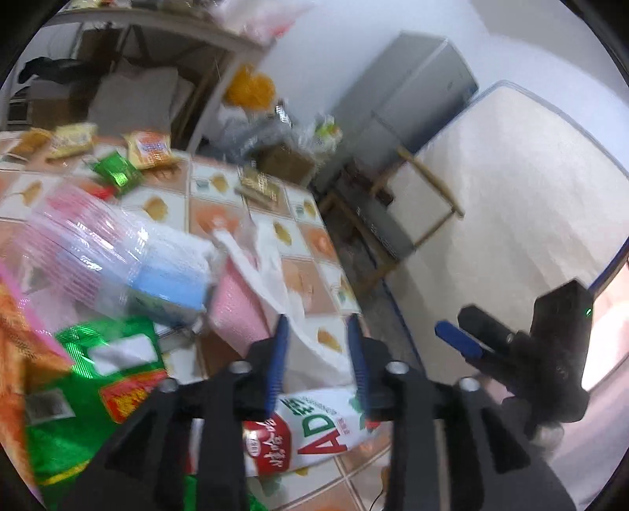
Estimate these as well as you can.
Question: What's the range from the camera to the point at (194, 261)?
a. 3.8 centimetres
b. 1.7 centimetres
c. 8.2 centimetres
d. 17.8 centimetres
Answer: d

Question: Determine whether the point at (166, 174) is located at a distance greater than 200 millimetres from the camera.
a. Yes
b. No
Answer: a

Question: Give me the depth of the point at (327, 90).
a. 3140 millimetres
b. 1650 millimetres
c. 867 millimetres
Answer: b

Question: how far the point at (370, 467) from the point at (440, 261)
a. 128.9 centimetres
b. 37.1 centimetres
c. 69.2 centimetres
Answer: a

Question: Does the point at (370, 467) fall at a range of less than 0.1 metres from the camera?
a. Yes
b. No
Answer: b

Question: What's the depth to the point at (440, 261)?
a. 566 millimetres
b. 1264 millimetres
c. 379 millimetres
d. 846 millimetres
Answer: b

